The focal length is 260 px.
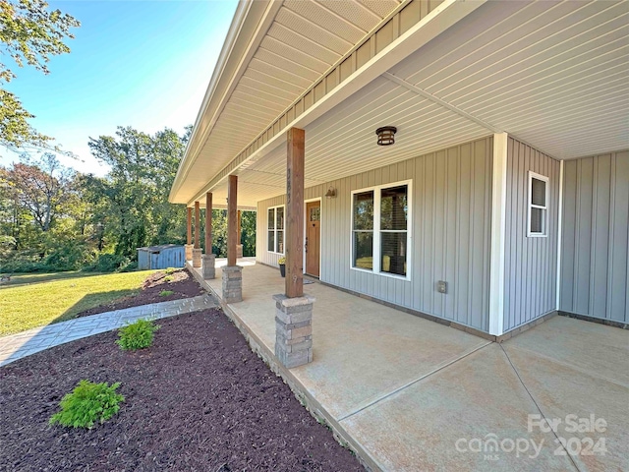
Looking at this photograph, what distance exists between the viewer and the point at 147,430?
1988 mm

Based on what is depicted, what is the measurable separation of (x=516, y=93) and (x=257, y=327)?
3.80 metres

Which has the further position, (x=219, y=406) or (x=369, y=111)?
(x=369, y=111)

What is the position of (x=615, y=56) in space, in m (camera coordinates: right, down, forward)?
(2.06, -1.23, 1.79)

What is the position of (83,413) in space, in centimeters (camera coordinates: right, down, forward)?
(-182, 139, 206)

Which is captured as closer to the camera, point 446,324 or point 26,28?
point 446,324

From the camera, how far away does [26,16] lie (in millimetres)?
5117

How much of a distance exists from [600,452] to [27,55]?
10115 millimetres

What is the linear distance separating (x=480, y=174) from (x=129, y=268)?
15.7 meters

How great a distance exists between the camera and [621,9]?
1439 mm

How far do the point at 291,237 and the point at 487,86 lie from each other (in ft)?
7.20

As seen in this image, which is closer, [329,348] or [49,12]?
[329,348]

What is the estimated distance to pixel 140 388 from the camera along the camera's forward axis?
2521mm

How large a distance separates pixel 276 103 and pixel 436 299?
348cm

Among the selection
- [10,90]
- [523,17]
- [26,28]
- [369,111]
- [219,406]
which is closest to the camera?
[523,17]

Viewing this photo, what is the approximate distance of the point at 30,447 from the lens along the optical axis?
1.83 m

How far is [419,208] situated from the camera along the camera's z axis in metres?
4.30

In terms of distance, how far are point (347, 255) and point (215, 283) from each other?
3407mm

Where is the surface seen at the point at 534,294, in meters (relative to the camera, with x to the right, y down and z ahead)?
(3.20, 0.85, 3.82)

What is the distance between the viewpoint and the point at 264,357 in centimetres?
303

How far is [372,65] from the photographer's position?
1734 millimetres

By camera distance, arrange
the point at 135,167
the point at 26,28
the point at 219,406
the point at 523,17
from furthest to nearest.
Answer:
the point at 135,167
the point at 26,28
the point at 219,406
the point at 523,17

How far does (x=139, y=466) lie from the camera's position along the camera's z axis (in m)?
1.67
